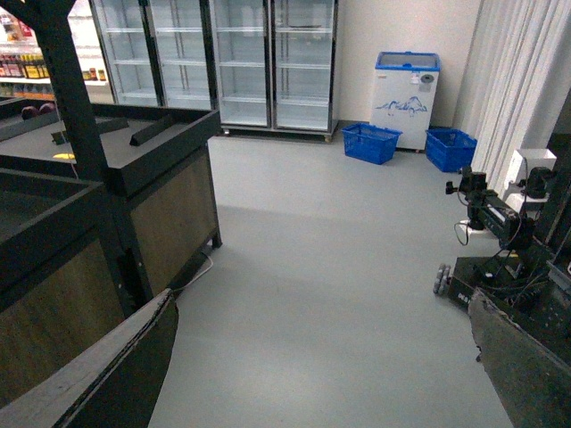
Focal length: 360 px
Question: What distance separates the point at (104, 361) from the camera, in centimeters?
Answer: About 7.1 cm.

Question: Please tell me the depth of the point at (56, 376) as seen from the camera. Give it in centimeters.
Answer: About 6.8 cm.

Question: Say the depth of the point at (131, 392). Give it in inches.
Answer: About 3.0 in.

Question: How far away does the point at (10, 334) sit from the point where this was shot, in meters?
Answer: About 0.737 m.

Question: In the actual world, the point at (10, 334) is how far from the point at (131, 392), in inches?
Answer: About 34.7 in.

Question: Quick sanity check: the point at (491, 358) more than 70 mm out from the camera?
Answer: Yes.

